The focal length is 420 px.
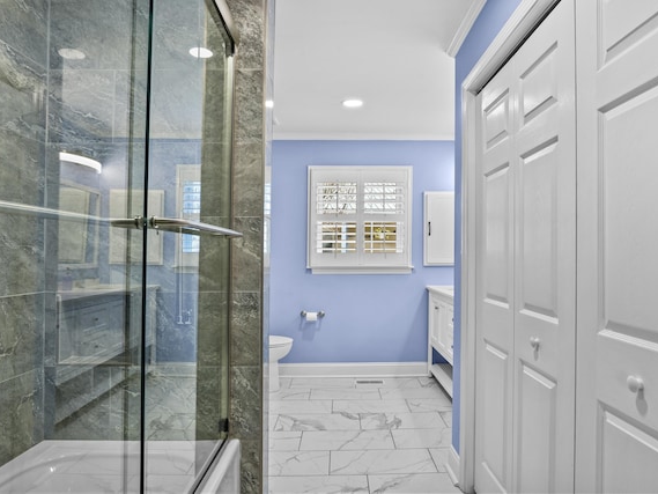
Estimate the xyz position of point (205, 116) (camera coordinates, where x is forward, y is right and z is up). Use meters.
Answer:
(1.45, -0.42, 0.44)

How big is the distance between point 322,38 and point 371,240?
2.17m

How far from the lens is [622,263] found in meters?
1.01

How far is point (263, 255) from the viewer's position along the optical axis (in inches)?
68.1

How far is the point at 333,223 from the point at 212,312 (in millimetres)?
2747

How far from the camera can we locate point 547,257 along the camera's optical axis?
4.55 ft

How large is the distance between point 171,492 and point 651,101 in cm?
155

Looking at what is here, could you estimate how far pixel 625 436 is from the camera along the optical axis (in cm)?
100

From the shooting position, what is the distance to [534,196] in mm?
1486

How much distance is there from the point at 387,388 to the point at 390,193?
6.07ft

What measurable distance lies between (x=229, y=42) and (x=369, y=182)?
2.67 m

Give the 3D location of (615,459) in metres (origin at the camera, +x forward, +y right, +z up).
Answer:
(1.04, 0.72, -0.53)

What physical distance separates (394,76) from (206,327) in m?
2.21

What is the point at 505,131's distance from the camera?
1754 mm

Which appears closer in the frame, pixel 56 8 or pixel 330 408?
pixel 56 8

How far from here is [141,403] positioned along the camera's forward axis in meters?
1.04

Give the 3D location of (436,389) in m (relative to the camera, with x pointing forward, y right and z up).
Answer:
(3.74, 0.96, -1.26)

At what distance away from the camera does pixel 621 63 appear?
101 centimetres

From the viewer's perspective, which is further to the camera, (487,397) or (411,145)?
(411,145)

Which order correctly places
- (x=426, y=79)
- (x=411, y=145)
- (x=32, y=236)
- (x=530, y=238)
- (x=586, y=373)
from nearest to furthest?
(x=32, y=236), (x=586, y=373), (x=530, y=238), (x=426, y=79), (x=411, y=145)

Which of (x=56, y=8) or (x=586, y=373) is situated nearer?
(x=56, y=8)

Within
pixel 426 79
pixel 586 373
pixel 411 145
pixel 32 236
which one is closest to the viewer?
pixel 32 236

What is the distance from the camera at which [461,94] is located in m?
2.23
